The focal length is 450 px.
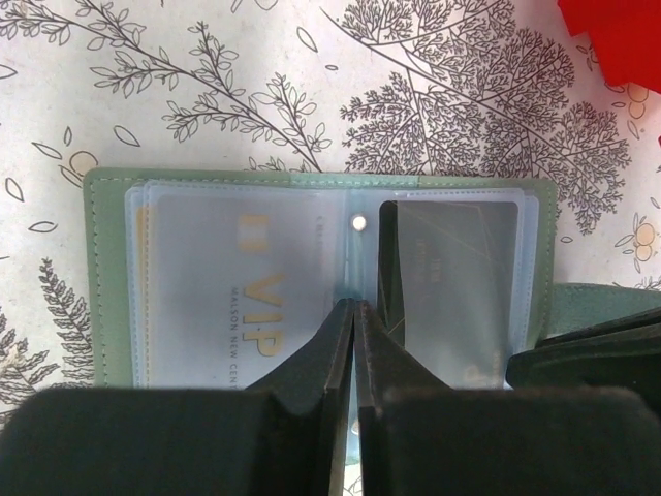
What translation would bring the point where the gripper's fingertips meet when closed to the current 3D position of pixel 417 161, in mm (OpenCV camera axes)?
(22, -51, 5)

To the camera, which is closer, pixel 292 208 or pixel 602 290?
pixel 292 208

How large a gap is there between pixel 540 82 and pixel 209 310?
143 mm

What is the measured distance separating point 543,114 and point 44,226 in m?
0.171

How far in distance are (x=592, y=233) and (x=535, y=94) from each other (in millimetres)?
61

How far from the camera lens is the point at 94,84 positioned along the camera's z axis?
0.429 feet

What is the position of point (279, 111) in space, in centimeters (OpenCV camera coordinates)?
(-1.6, -4.3, 14.2)

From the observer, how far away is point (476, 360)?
162 mm

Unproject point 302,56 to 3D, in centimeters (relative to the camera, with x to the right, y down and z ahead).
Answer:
(-0.9, -6.1, 14.2)

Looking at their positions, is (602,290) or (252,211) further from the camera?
(602,290)

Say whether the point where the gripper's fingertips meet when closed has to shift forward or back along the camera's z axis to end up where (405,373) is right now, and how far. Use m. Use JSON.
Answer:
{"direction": "back", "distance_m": 0.064}

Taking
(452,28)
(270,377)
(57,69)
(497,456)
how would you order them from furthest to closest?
(452,28), (57,69), (270,377), (497,456)

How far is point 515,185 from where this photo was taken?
163 mm

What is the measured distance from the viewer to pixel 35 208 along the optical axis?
131mm

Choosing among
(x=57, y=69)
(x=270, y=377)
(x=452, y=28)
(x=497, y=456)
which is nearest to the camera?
(x=497, y=456)

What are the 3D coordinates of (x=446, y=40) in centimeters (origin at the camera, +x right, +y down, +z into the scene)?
(4.0, -7.2, 15.1)

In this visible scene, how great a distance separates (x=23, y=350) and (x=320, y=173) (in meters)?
0.103

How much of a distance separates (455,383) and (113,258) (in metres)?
0.123

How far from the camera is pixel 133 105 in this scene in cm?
13.4

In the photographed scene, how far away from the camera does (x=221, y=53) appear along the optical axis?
0.137 m

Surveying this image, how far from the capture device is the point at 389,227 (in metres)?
0.148

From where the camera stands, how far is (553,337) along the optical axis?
6.54 inches

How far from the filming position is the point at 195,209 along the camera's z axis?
0.136 meters

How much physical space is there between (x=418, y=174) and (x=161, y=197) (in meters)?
0.084

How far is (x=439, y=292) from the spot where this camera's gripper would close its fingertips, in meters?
0.031

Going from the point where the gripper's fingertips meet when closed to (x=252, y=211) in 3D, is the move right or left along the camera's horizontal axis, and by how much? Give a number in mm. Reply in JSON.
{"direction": "left", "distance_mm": 33}
